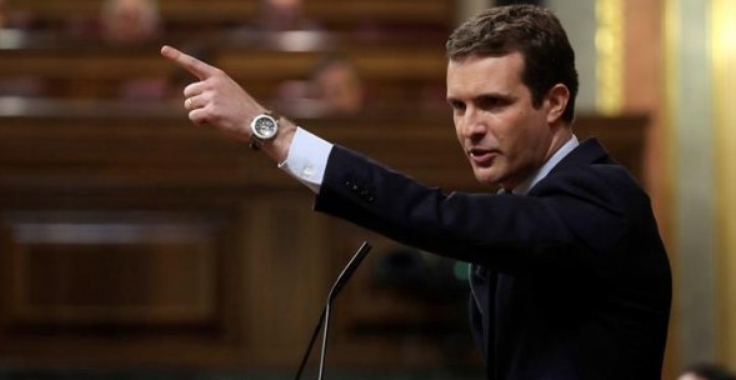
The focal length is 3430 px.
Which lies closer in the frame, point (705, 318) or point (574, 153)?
point (574, 153)

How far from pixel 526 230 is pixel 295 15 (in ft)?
53.0

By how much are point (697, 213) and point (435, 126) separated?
1714mm

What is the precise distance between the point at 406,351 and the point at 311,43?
220 inches

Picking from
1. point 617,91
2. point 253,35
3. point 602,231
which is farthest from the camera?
point 253,35

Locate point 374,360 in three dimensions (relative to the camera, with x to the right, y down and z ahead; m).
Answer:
(0.02, 0.67, 13.50)

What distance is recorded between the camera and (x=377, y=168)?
5.17 m

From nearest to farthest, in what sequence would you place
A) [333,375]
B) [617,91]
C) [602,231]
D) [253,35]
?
[602,231] < [333,375] < [617,91] < [253,35]

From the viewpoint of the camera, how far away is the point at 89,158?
13873 mm

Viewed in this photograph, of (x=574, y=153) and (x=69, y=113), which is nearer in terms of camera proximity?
(x=574, y=153)

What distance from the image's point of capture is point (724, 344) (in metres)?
15.0

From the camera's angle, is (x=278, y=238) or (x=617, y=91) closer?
(x=278, y=238)

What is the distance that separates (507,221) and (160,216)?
8.63 metres

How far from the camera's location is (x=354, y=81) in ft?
55.4

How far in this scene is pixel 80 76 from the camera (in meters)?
18.8

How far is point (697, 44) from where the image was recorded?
607 inches

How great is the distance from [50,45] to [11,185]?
5411mm

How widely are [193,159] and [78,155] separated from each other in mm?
465

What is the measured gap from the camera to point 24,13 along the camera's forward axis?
76.2 feet

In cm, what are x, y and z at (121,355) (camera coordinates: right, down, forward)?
(-97, 65, 1345)

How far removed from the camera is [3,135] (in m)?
13.8

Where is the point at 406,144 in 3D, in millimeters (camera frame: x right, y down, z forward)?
(158, -186, 14000)

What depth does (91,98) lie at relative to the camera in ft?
61.5
